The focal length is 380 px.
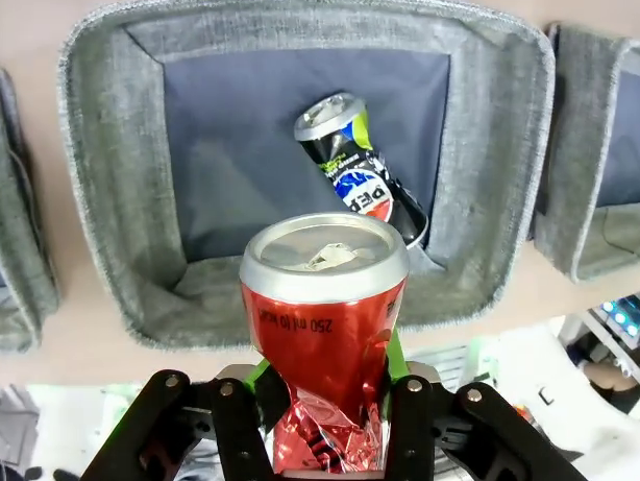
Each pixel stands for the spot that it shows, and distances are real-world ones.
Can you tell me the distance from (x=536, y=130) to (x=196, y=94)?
0.23 meters

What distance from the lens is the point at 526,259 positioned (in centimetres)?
37.3

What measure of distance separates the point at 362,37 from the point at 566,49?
17.1 cm

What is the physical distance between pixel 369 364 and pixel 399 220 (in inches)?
6.26

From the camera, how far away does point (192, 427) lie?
0.10m

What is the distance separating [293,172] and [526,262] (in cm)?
27.6

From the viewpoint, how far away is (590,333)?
1.92 meters

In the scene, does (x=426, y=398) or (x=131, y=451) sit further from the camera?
(x=426, y=398)

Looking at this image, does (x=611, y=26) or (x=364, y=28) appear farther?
(x=611, y=26)

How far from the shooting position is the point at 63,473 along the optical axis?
0.36 m

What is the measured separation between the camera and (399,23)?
230 mm

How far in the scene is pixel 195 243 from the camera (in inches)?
11.32

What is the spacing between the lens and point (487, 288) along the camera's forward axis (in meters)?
0.28

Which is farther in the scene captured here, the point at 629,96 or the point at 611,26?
the point at 629,96

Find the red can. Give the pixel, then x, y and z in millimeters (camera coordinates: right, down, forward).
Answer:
[322, 336], at (1, 26, 99)

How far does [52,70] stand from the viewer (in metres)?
0.20

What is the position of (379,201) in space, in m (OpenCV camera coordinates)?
(0.039, -0.025, 0.247)

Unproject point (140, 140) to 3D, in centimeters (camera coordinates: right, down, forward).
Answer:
(-12.4, -6.9, 23.6)
